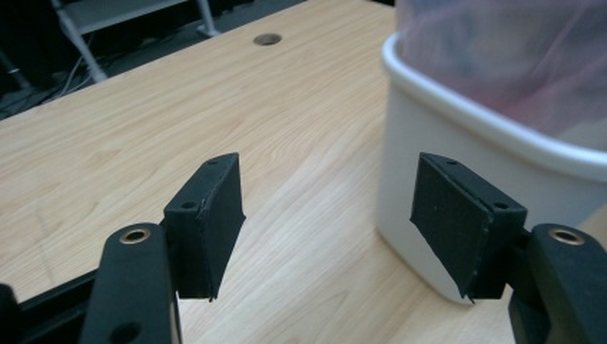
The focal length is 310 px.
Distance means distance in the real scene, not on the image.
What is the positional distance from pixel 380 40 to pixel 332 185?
325mm

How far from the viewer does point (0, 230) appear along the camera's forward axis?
0.945ft

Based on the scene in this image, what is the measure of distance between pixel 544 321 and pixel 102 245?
0.31 meters

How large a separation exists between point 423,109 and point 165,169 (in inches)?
10.78

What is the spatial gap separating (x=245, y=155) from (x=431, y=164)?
266mm

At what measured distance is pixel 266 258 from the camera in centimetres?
25.4

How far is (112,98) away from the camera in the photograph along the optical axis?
1.429ft

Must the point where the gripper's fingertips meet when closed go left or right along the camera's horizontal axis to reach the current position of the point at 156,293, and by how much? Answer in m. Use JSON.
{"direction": "left", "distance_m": 0.035}

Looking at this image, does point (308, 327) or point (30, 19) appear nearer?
point (308, 327)

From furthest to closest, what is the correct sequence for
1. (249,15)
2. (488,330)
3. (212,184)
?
(249,15) > (488,330) > (212,184)

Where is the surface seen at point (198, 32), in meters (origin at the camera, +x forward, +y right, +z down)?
(2.160, -0.736, -0.978)

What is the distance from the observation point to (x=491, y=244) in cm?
7.2

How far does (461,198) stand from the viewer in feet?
0.26

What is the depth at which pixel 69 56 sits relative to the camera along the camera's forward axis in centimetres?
172.4

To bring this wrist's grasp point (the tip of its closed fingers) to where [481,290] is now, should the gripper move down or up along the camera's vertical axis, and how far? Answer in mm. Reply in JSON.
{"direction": "down", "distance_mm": 22}

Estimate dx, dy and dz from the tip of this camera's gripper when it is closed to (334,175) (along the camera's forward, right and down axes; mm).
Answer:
(198, 21, -4)

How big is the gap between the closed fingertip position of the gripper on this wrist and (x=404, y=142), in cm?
8.7

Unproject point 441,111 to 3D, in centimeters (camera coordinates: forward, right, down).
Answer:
(14.2, 6.3, -2.8)

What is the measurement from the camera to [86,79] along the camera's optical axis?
173.7 cm

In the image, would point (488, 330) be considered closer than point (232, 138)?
Yes

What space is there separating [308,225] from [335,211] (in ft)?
0.09

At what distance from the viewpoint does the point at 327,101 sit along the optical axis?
40.1 cm

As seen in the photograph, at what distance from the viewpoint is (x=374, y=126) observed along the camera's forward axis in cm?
36.0

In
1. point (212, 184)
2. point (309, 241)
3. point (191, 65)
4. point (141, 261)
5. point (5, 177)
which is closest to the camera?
point (141, 261)

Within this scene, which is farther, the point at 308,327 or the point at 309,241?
the point at 309,241

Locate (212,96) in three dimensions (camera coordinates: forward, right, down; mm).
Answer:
(423, -124, -103)

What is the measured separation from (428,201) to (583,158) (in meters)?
0.06
